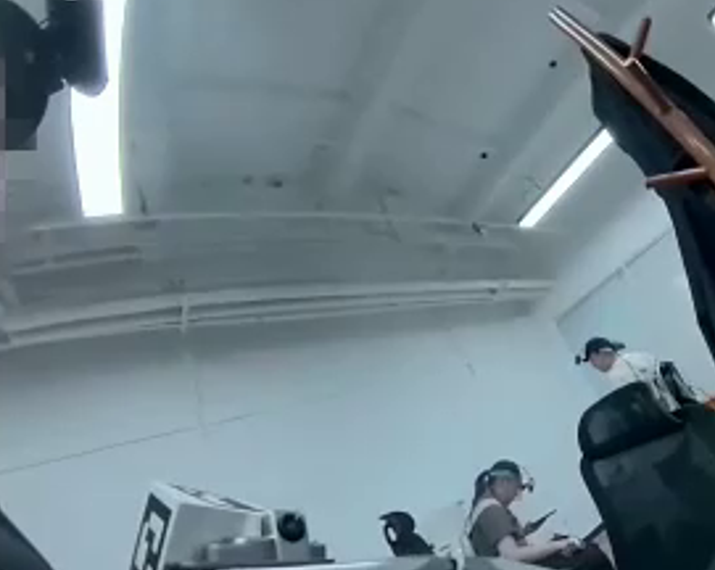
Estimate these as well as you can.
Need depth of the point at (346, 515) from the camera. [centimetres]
252.0cm
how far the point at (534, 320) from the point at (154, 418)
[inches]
155.4in
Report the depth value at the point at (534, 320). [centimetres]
440.0cm
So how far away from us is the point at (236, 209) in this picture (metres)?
3.425m
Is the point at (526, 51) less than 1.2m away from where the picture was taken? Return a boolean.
false
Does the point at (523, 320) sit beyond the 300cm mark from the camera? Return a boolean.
true
